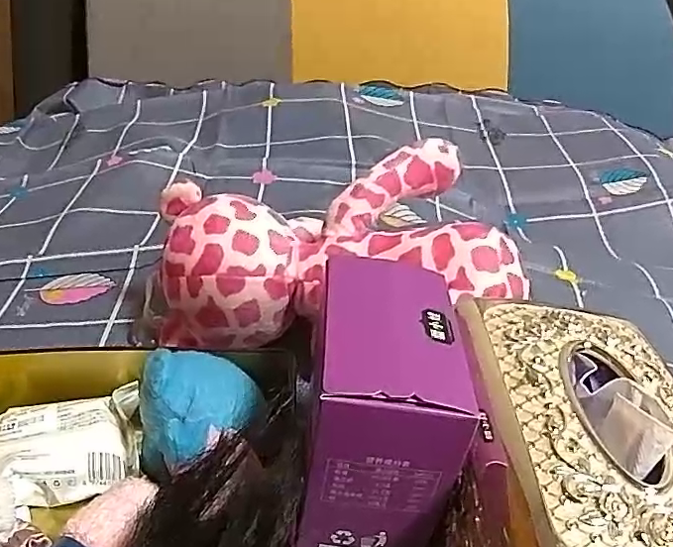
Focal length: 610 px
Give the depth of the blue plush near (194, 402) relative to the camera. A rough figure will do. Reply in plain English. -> Relative to the camera, the blue plush near (194, 402) sits at a depth of 0.28 m.
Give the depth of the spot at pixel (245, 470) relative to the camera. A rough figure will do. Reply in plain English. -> Relative to the camera, the spot at pixel (245, 470) sits at a depth of 0.20 m.
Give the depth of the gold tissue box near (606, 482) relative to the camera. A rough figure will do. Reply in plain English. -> Relative to the camera, the gold tissue box near (606, 482) sits at a depth of 0.20 m.
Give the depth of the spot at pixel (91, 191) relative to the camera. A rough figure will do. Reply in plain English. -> Relative to the camera, the spot at pixel (91, 191) sits at a depth of 0.65 m.
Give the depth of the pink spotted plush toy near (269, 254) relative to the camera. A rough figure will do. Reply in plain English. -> Relative to the camera, the pink spotted plush toy near (269, 254) sits at a depth of 0.37 m.
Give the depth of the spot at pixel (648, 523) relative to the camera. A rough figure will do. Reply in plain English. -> Relative to the camera, the spot at pixel (648, 523) sits at a depth of 0.18 m.
